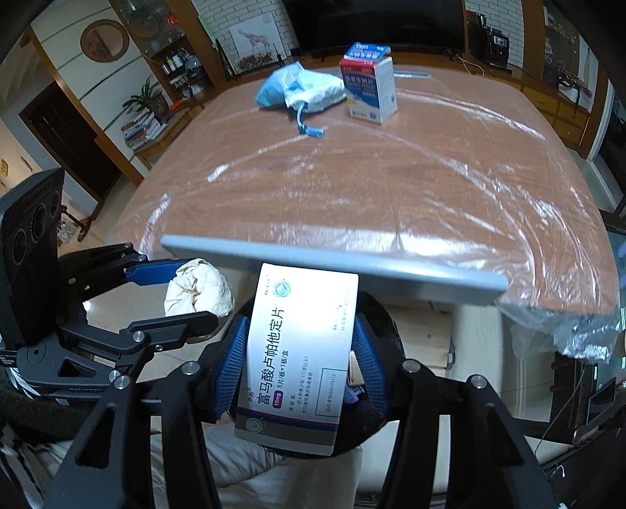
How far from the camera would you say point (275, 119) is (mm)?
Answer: 305 millimeters.
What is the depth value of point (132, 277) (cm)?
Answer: About 15.1 centimeters from the camera.
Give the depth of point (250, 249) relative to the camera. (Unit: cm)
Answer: I'd say 17.7 centimeters.
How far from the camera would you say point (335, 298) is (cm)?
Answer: Roughly 11.6 centimeters from the viewpoint.
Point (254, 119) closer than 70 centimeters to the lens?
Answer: Yes.
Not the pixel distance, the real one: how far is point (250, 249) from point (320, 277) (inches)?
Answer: Close to 3.0 inches.
